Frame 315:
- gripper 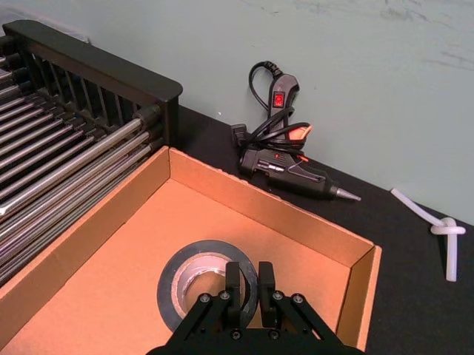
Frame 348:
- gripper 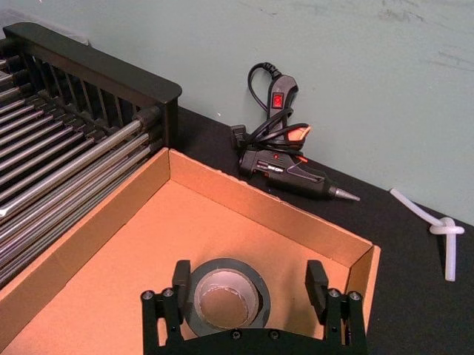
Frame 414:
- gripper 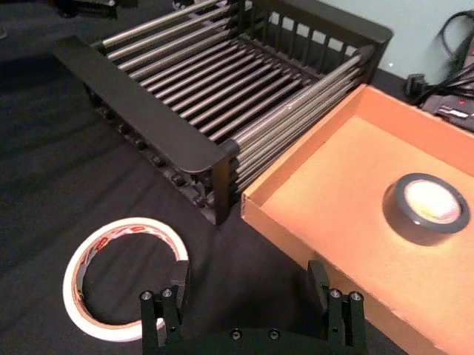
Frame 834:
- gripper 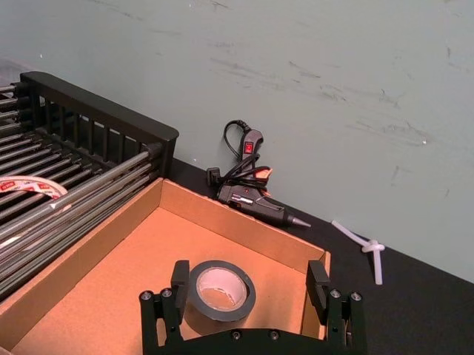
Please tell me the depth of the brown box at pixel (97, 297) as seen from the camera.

9.3 inches

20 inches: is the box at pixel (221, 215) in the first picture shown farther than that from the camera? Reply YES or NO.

NO

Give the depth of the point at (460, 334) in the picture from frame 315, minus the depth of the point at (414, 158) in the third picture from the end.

-2.3 inches

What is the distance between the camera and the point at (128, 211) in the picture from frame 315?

9.8 inches

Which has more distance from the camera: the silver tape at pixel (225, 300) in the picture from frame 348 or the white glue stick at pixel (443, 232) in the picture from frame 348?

the white glue stick

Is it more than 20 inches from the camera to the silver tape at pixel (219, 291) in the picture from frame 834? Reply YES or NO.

NO

